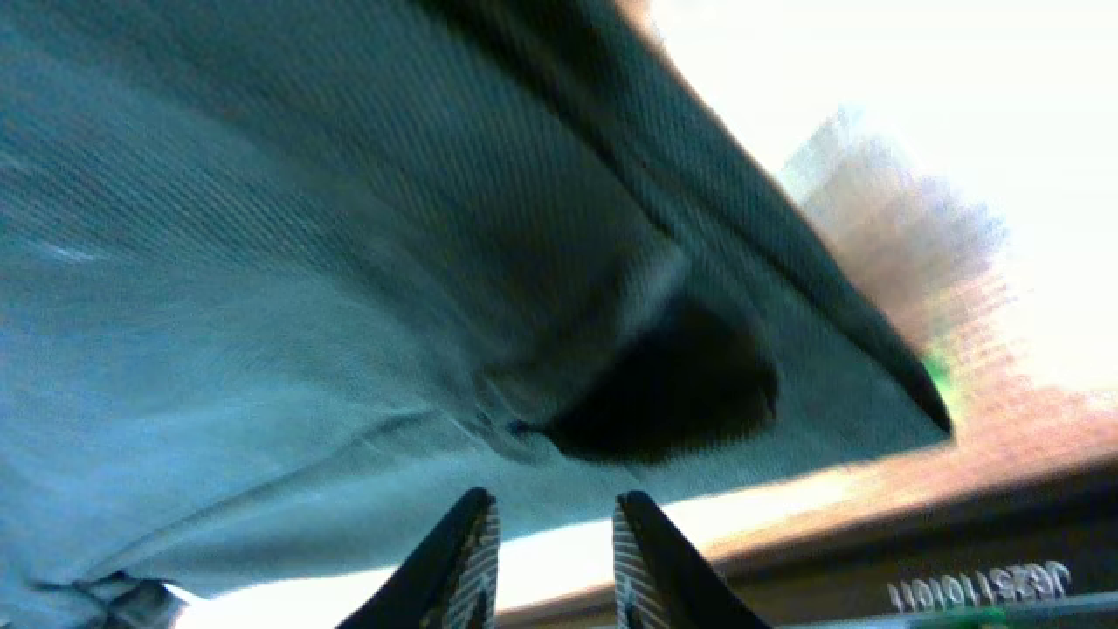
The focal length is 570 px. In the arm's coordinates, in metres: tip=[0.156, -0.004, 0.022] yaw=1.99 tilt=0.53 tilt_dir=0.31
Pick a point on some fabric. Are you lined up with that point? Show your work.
Fabric: at (350, 262)
Spot straight below the gripper: (562, 387)
Offset right in the picture: about -0.036 m
Offset up in the picture: about 0.025 m
Picture right, in the arm's axes = (cos(yaw), sin(yaw)) = (cos(1.99), sin(1.99)) = (-0.407, 0.913)
Picture up, in the arm's axes = (-sin(yaw), cos(yaw)) = (-0.913, -0.407)
Move = offset right * picture right + offset up * picture up = -0.036 * (-0.407, 0.913) + 0.025 * (-0.913, -0.407) = (-0.008, -0.043) m
New position = tip + move = (0.156, -0.004) + (-0.008, -0.043) = (0.148, -0.047) m
Length of the move = sqrt((-0.008)^2 + (-0.043)^2) = 0.044 m
Lined up (within 0.02 m)? 0.044 >= 0.02, so no
